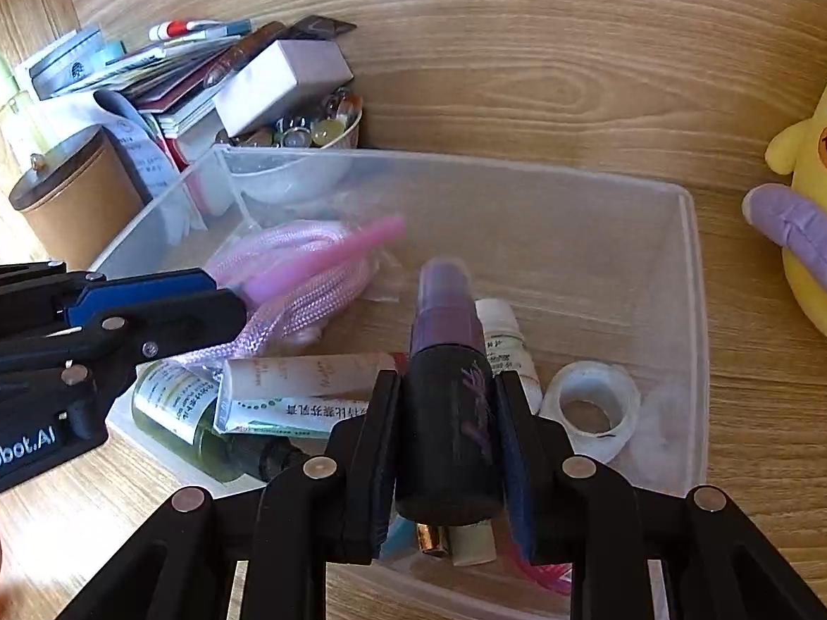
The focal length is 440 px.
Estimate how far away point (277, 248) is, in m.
0.226
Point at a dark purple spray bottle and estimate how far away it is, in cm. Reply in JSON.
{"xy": [449, 477], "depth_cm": 8.6}
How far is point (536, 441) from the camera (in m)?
0.087
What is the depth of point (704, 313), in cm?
11.4
